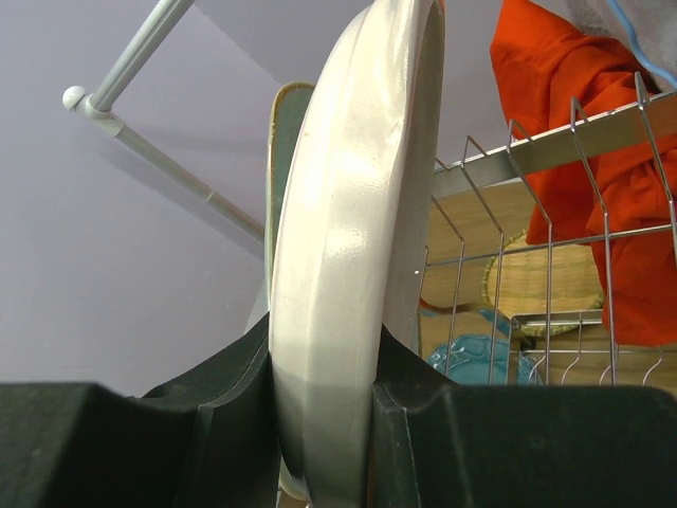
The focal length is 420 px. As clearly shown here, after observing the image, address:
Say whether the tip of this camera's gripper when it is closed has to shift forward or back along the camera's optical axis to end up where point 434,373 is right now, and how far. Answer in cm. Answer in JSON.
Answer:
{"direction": "back", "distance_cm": 6.5}

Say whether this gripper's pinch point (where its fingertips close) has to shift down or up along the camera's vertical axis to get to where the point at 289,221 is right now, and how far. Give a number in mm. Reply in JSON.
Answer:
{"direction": "up", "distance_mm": 26}

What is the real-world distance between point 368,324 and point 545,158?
0.22 metres

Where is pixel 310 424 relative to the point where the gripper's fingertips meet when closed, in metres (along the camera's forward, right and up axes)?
(-0.067, 0.000, -0.014)

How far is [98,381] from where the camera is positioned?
533 millimetres

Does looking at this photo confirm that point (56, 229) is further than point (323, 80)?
Yes

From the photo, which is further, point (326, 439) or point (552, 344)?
point (552, 344)

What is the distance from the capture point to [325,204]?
0.08 meters

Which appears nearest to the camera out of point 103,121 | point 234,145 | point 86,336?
point 103,121

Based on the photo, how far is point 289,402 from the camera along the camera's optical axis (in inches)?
3.34

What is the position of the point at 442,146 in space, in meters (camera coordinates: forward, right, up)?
(0.774, 0.190, 0.211)

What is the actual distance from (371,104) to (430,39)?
8.5 cm

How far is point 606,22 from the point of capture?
11.47 inches

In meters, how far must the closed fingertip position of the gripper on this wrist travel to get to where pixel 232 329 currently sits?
0.55

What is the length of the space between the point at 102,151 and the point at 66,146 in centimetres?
4.1

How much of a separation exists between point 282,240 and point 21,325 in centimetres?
54.0

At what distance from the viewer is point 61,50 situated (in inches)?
20.46

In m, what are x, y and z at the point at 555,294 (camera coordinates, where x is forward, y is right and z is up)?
(0.562, 0.293, -0.049)

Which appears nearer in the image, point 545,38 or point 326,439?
point 326,439

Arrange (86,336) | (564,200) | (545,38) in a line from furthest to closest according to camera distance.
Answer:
1. (86,336)
2. (564,200)
3. (545,38)

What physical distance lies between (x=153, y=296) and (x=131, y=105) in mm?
270

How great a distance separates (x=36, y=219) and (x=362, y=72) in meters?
0.55

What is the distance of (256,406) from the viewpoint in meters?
0.08

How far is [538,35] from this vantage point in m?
0.33

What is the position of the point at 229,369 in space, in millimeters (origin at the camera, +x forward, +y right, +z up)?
(86, -23, -23)

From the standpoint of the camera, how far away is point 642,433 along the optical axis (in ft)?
0.10

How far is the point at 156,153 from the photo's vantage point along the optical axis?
0.52m
